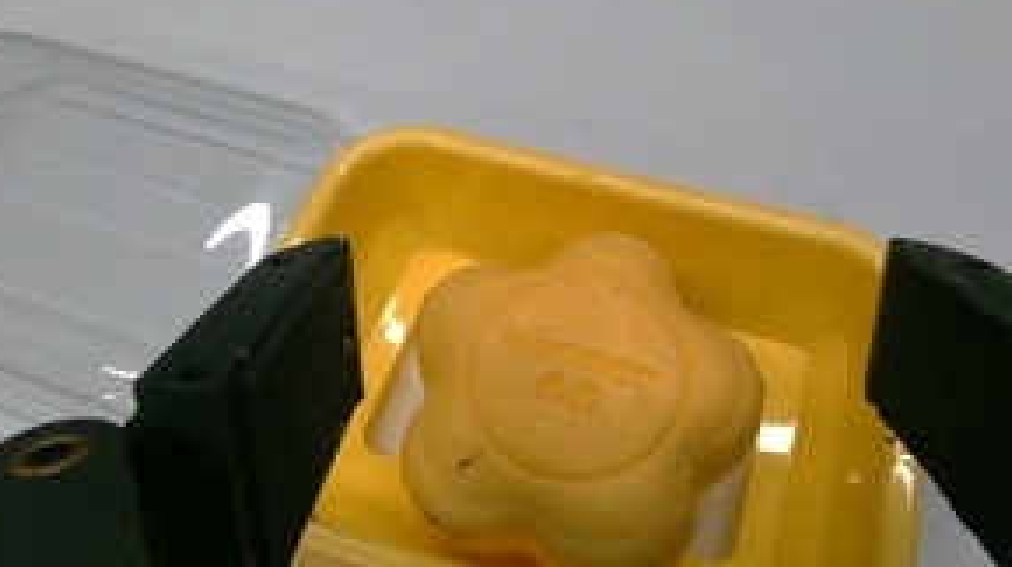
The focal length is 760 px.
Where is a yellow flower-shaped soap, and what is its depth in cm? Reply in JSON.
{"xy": [590, 414], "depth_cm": 12.5}
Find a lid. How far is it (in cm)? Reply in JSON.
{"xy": [61, 194], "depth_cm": 21.1}
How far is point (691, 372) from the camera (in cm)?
12.9
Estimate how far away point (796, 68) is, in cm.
22.8
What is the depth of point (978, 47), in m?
0.231
